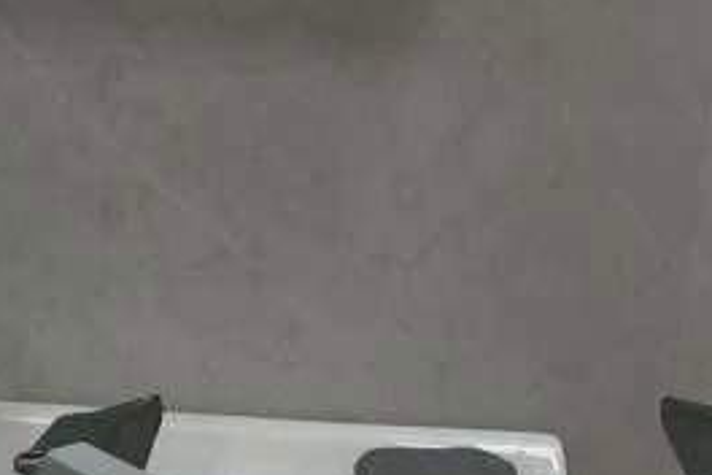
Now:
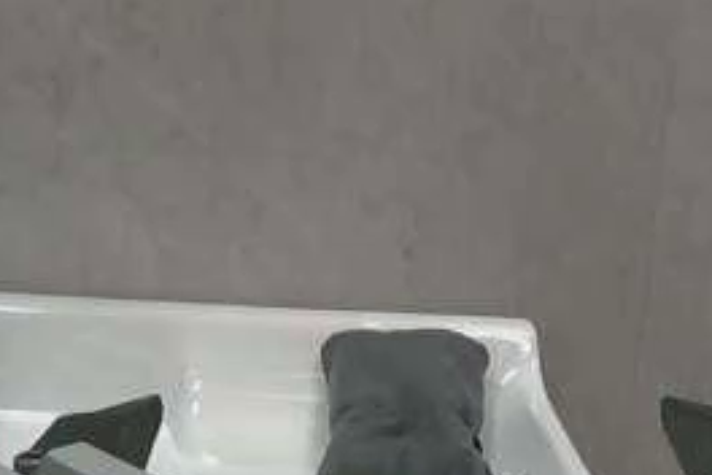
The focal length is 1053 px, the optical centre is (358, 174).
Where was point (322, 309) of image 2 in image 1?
[357, 423]
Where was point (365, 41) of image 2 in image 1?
[399, 168]
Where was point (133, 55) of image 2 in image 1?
[178, 181]
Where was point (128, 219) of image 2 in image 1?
[170, 336]
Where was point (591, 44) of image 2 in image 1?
[617, 171]
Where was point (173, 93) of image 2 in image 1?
[216, 216]
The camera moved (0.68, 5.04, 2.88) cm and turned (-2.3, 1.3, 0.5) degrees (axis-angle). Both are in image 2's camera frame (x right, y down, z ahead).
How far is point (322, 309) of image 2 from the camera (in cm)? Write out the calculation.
Match in image 1: (357, 423)
Lens distortion: small
Corrected for the turn = (357, 423) rotated by (2.3, -1.3, -0.5) degrees = (335, 379)
Disparity in y = 379 − 309 = 70 px
Pixels from centre = 379 − 174 = 205 px
Depth = (focal length × move down − pixels from centre × move ahead) ÷ disparity = (1053 × 5.04 − 205 × 2.88) ÷ 70 = (5307.12 − 590.4) ÷ 70 = 4716.72 ÷ 70 = 67.4 cm
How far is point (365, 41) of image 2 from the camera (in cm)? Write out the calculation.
Match in image 1: (399, 168)
Lens distortion: small
Corrected for the turn = (399, 168) rotated by (2.3, -1.3, -0.5) degrees = (375, 125)
Disparity in y = 125 − 41 = 84 px
Pixels from centre = 125 − 174 = -49 px
Depth = (focal length × move down − pixels from centre × move ahead) ÷ disparity = (1053 × 5.04 − (-49) × 2.88) ÷ 84 = (5307.12 − (-141.12)) ÷ 84 = 5448.24 ÷ 84 = 64.9 cm
